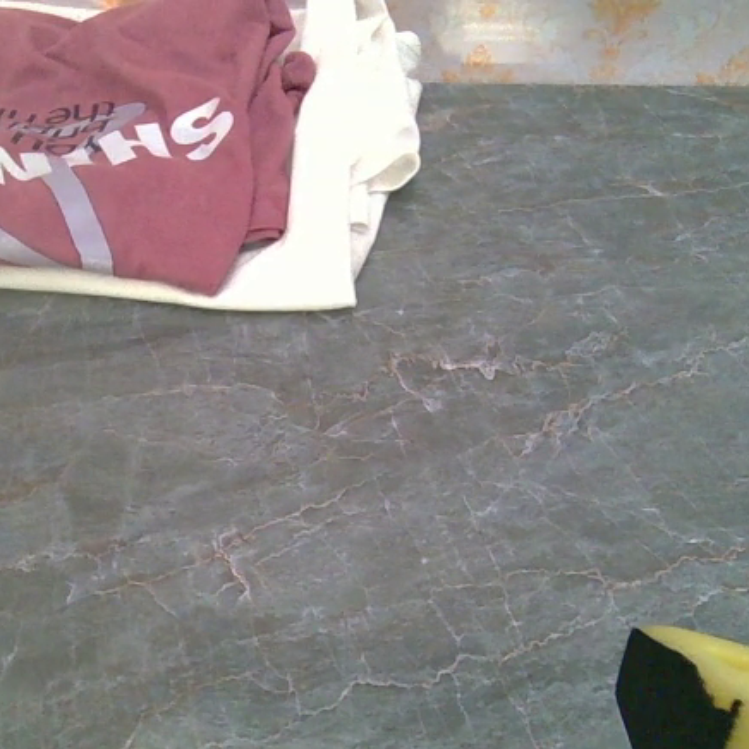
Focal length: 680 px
From the wrist camera view, how far is the cream-white folded cloth at (328, 189) from the fingertips?
22.2 cm
